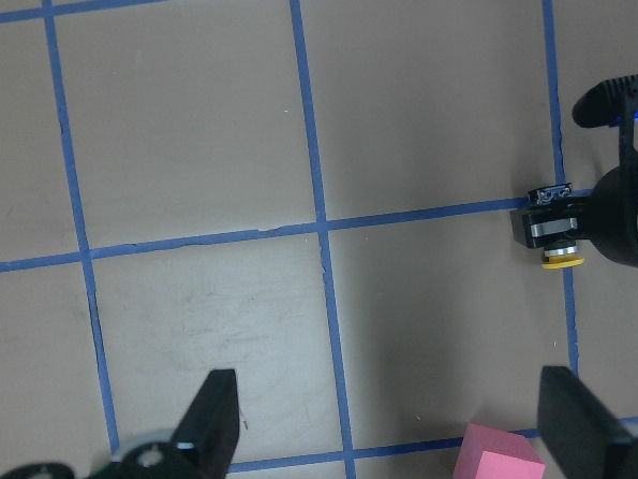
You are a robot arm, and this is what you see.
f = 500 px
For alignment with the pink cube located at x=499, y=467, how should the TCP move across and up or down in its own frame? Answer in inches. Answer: 4.6 inches right / 8.2 inches down
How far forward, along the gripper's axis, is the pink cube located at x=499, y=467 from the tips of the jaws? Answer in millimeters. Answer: 259 millimeters
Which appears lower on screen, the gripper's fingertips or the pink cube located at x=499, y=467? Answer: the pink cube located at x=499, y=467
